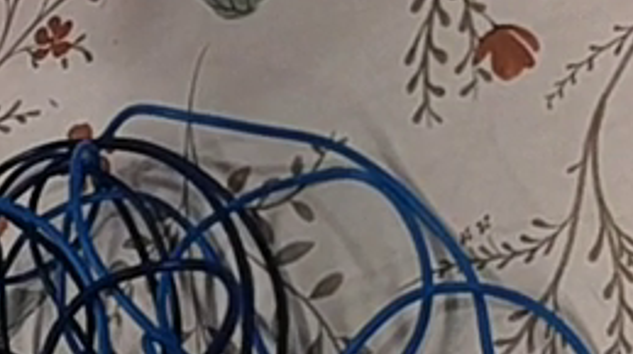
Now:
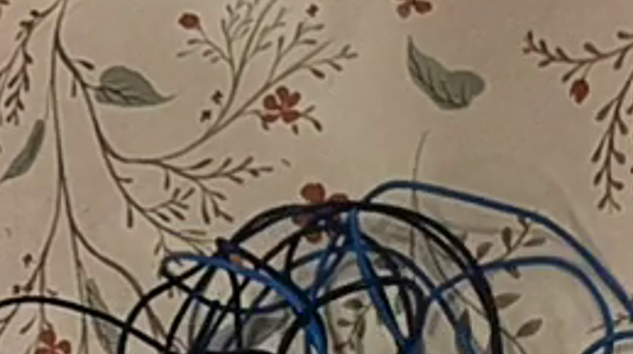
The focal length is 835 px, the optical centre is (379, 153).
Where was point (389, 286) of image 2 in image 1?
[151, 243]
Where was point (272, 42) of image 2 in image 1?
out of view
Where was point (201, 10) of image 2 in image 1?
out of view
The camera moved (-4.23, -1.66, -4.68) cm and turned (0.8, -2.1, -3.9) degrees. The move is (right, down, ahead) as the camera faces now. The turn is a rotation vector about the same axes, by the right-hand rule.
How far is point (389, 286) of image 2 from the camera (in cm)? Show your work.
Match in image 1: (151, 243)
Lens distortion: too large to triangulate
Estimated depth ≈ 21.2 cm
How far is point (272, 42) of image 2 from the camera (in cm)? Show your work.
Match in image 1: out of view, so can't triangulate
Estimated depth ≈ 25.2 cm
